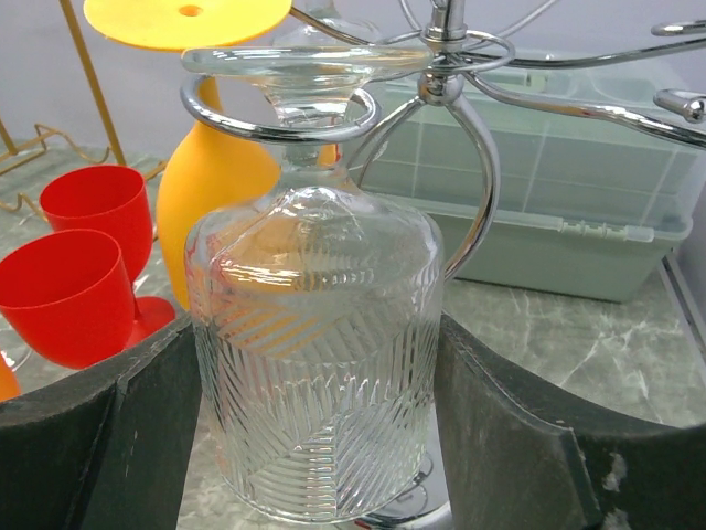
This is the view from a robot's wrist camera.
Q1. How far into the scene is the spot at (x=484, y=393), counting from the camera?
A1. It's about 8.8cm away.

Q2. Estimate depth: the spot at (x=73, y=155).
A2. The spot at (x=73, y=155) sits about 78.4cm away.

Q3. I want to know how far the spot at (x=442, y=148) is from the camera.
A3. It's about 46.3cm away.

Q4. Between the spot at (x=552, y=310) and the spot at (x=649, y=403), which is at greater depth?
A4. The spot at (x=552, y=310) is farther.

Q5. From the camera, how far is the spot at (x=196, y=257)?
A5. 11.1cm, roughly.

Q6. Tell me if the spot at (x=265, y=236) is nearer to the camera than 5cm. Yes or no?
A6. No.

